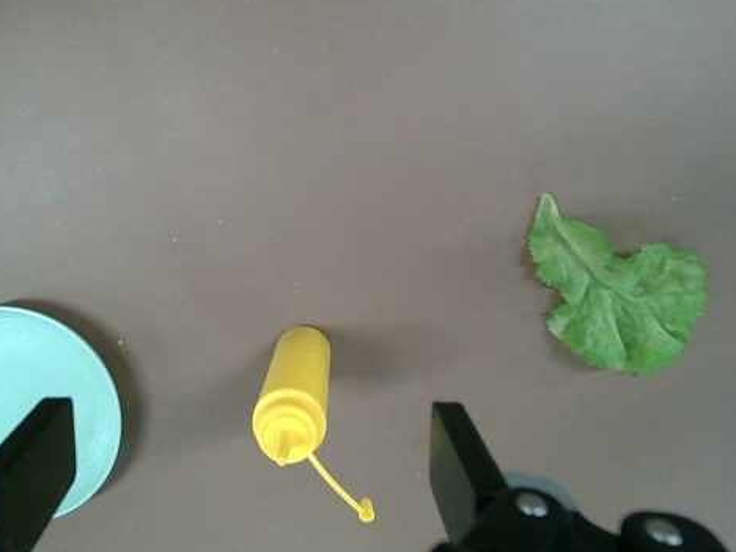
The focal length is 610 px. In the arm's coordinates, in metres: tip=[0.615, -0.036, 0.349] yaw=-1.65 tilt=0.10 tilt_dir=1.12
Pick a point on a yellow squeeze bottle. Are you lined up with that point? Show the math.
Yellow squeeze bottle: at (288, 415)
Where the gripper would land: (318, 231)
Gap right in the picture ≈ -0.013 m
Gap up in the picture ≈ -0.094 m
Picture right, in the arm's axes = (cos(yaw), sin(yaw)) = (cos(-1.65), sin(-1.65)) = (-0.079, -0.997)
Picture up, in the arm's axes = (-sin(yaw), cos(yaw)) = (0.997, -0.079)
Move = gap right × picture right + gap up × picture up = -0.013 × (-0.079, -0.997) + (-0.094) × (0.997, -0.079) = (-0.093, 0.020) m
Target = tip + move = (0.615, -0.036) + (-0.093, 0.020) = (0.522, -0.016) m
Distance to move = √((-0.093)² + 0.020²) = 0.095 m
Lined up (within 0.02 m)? 0.095 ≥ 0.02, so no
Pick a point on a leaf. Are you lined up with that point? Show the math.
Leaf: at (628, 313)
Where the gripper would land: (318, 231)
Gap right in the picture ≈ 0.250 m
Gap up in the picture ≈ -0.066 m
Picture right, in the arm's axes = (cos(yaw), sin(yaw)) = (cos(-1.65), sin(-1.65)) = (-0.079, -0.997)
Picture up, in the arm's axes = (-sin(yaw), cos(yaw)) = (0.997, -0.079)
Move = gap right × picture right + gap up × picture up = 0.250 × (-0.079, -0.997) + (-0.066) × (0.997, -0.079) = (-0.086, -0.244) m
Target = tip + move = (0.615, -0.036) + (-0.086, -0.244) = (0.529, -0.280) m
Distance to move = √((-0.086)² + (-0.244)²) = 0.259 m
Lined up (within 0.02 m)? 0.259 ≥ 0.02, so no
